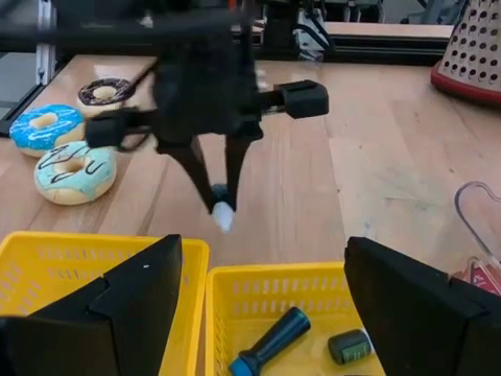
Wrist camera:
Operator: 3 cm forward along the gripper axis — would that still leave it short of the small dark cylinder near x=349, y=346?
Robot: Yes
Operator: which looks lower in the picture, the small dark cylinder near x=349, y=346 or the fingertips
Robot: The small dark cylinder near x=349, y=346
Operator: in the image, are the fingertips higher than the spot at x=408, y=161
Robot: No
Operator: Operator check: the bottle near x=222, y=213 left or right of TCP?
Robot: Left
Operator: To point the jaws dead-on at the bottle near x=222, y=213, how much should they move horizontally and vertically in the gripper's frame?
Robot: Left: 0.016 m, down: 0.063 m
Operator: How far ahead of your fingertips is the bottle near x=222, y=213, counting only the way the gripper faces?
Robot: Around 0.166 m
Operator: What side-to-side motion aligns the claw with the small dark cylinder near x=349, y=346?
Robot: Right: 0.071 m
